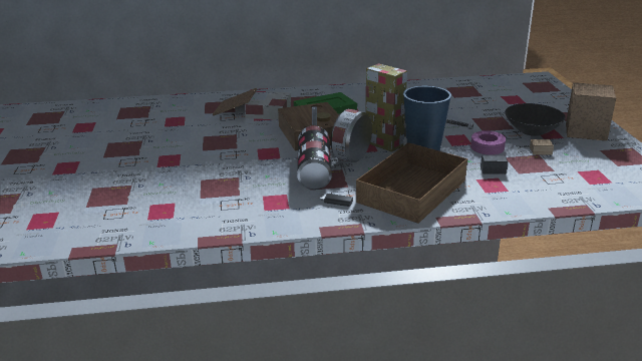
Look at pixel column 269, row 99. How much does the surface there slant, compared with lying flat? About 0 degrees
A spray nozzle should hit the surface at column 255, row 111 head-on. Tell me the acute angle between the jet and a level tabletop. About 0 degrees
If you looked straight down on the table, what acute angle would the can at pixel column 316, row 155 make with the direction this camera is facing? About 1 degree
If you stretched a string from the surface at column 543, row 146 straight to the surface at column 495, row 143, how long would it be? About 0.080 m
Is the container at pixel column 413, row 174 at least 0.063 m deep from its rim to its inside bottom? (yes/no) No
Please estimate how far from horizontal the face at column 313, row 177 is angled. About 90 degrees
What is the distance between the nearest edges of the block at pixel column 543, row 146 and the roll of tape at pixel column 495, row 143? About 0.043 m
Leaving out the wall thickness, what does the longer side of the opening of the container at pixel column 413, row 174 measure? About 0.153 m
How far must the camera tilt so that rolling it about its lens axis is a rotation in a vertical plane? About 28 degrees
